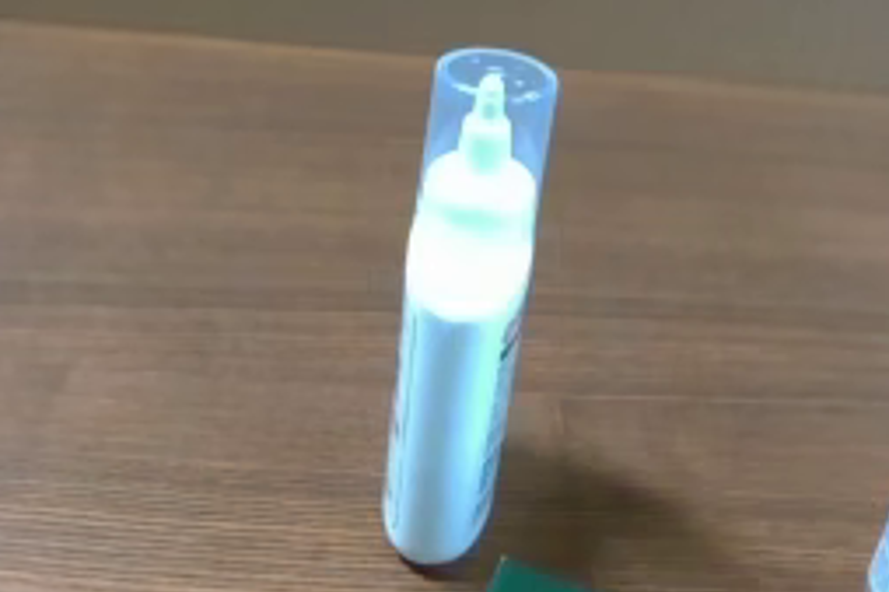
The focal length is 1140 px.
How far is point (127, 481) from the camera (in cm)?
33.6
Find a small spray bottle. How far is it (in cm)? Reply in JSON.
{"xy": [488, 127], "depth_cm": 27.1}
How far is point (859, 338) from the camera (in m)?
0.440
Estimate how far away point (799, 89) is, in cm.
64.7
